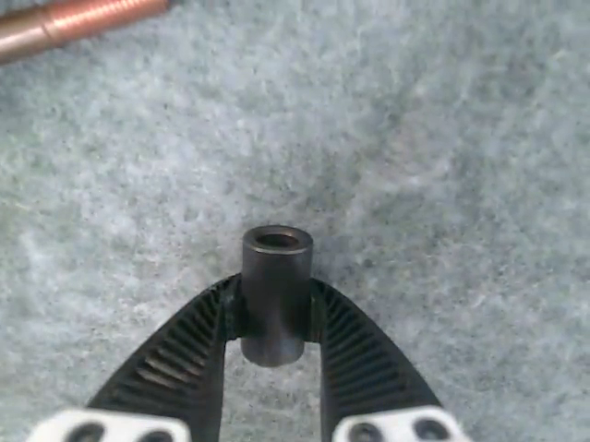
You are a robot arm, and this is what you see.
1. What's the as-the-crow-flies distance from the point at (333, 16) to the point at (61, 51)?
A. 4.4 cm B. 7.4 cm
B. 7.4 cm
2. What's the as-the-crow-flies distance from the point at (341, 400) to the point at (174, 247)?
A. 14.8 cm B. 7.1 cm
B. 7.1 cm
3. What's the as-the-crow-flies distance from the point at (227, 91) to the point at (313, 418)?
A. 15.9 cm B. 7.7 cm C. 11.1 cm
C. 11.1 cm
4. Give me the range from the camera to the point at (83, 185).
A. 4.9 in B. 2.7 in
A. 4.9 in
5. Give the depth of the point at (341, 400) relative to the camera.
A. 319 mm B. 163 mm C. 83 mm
C. 83 mm
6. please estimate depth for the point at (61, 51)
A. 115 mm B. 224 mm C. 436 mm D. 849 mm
A. 115 mm
